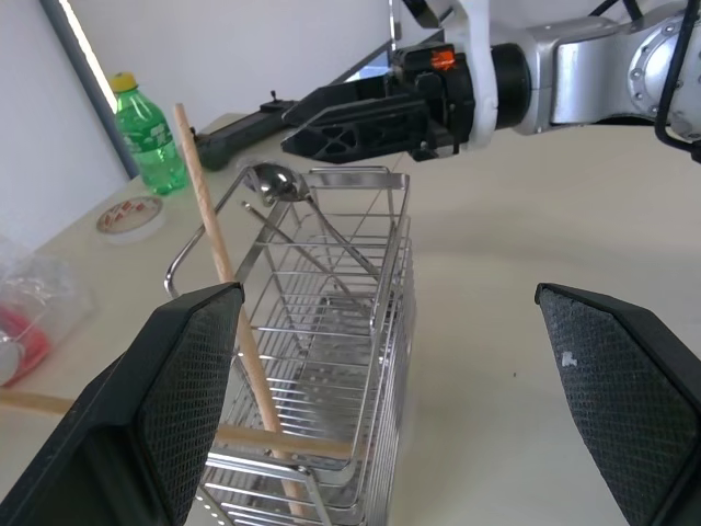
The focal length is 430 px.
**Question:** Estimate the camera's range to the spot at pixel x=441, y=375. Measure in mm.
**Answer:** Around 319mm

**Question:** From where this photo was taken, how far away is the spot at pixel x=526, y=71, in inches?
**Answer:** Around 9.0in

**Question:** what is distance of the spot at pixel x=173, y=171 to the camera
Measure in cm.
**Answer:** Around 60.8cm

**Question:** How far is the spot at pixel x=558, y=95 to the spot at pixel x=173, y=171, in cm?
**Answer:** Around 52.3cm

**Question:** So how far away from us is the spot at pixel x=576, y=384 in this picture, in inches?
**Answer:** Around 3.4in

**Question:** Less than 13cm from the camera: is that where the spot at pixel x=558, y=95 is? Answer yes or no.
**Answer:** No

